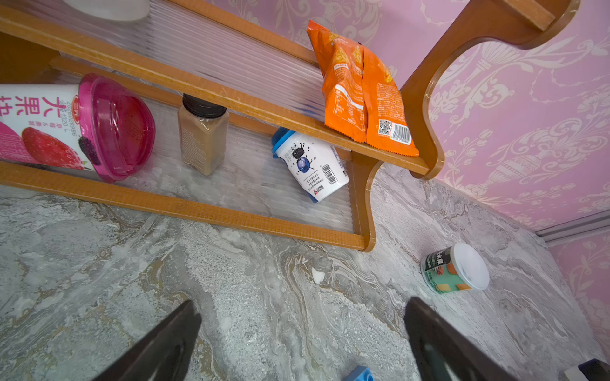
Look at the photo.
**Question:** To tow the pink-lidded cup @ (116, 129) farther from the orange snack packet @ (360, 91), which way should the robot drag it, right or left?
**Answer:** left

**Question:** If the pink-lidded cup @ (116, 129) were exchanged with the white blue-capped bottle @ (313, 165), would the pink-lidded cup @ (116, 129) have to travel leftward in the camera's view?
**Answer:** no

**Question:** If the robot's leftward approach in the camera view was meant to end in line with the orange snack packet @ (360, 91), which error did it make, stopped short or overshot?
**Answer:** overshot

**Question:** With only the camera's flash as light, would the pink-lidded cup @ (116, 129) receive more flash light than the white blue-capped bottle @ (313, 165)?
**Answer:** yes

